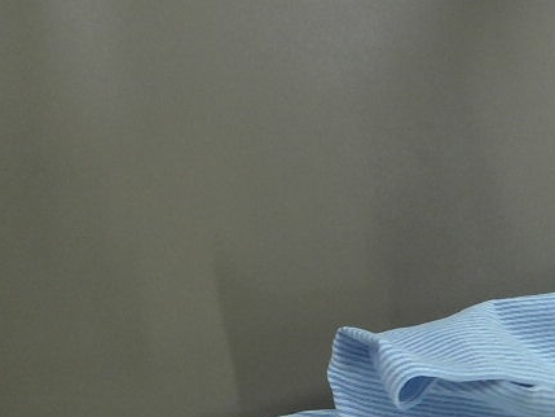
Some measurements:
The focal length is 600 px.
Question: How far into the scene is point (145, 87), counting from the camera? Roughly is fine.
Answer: 32 cm

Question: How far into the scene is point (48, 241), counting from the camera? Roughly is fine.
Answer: 29 cm

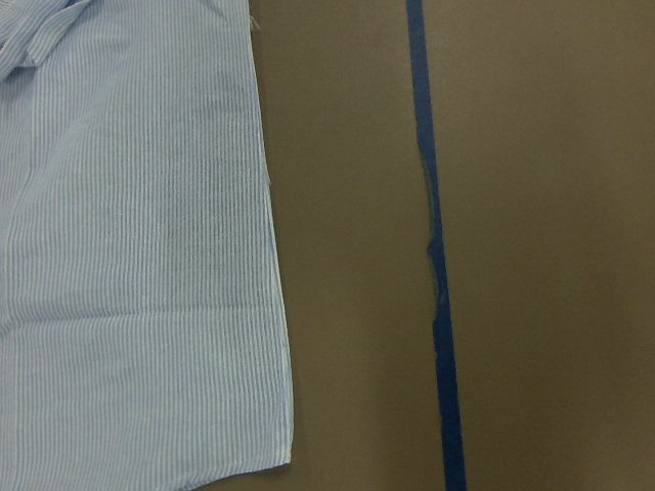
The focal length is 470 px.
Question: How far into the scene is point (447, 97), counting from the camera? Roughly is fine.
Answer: 28 cm

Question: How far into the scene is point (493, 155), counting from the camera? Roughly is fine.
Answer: 27 cm

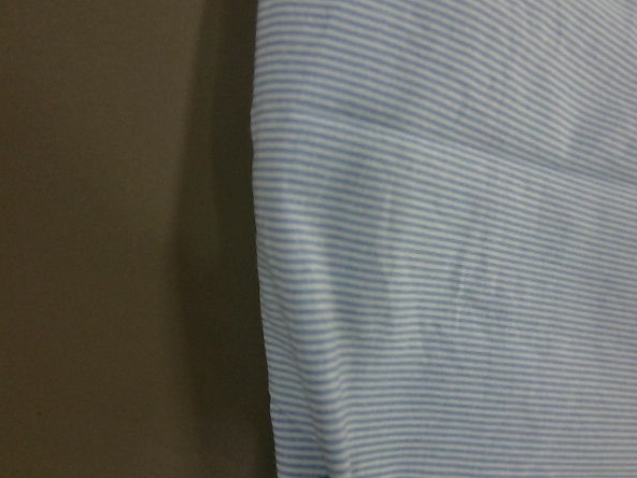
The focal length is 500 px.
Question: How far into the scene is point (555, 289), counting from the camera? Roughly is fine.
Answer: 19 cm

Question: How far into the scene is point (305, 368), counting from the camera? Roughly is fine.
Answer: 14 cm

